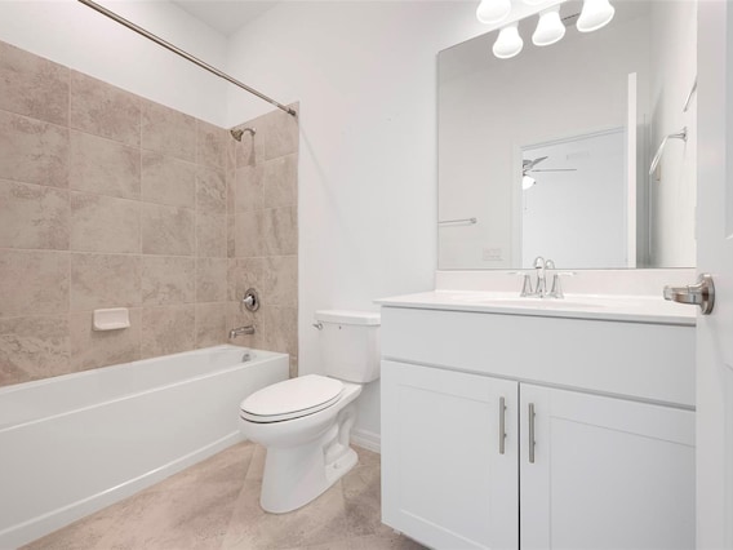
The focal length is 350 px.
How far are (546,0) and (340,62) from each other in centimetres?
108

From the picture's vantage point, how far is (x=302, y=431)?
1379 mm

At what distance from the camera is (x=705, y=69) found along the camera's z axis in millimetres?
513

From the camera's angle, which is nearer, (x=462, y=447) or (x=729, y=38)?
(x=729, y=38)

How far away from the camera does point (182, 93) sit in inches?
91.8

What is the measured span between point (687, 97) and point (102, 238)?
2.65 m

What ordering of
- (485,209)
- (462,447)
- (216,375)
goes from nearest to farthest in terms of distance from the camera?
(462,447), (485,209), (216,375)

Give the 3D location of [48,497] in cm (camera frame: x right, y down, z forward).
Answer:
(-118, 83, 134)

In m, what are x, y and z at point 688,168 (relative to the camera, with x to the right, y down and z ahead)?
(1.01, -0.33, 1.04)

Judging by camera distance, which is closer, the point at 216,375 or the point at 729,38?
the point at 729,38

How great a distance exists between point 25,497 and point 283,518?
35.8 inches

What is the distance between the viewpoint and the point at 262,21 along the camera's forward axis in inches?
93.0

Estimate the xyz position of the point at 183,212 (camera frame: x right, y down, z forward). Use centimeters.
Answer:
(-120, -41, 233)

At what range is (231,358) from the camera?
242cm

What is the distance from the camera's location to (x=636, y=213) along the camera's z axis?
1.22 m

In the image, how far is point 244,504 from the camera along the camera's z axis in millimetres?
1465

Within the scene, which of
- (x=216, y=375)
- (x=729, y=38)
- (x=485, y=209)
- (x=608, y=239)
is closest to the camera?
(x=729, y=38)

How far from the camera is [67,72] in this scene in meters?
1.85

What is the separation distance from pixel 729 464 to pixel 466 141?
142cm

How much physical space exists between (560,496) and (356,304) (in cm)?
125

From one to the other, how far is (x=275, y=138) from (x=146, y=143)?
0.75 metres

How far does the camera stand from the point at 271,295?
2.32m

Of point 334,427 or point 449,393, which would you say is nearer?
point 449,393
